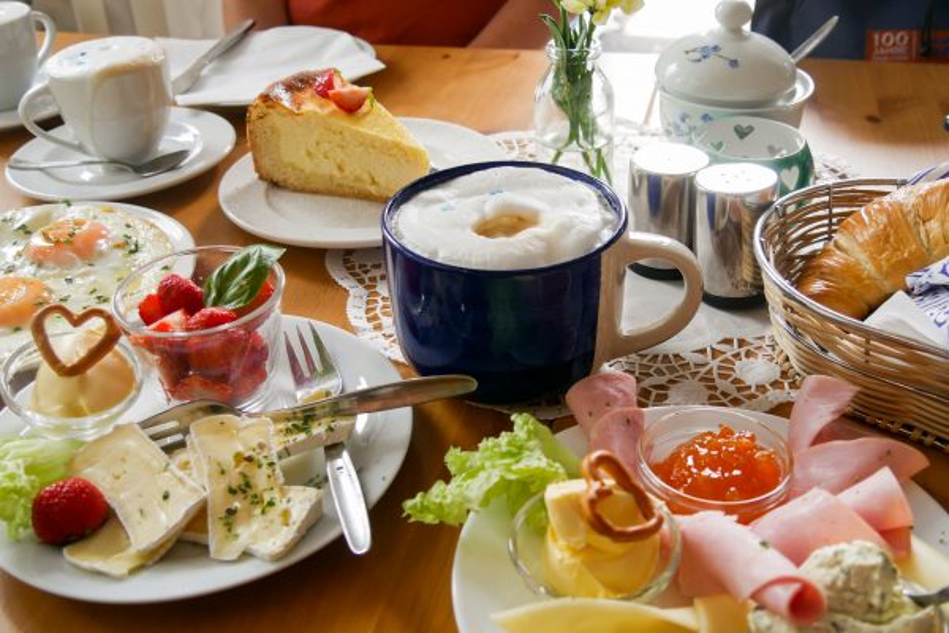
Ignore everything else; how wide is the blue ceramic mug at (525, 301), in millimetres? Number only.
141
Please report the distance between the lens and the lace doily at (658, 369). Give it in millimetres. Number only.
744
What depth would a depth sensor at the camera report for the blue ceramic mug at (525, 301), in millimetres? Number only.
664
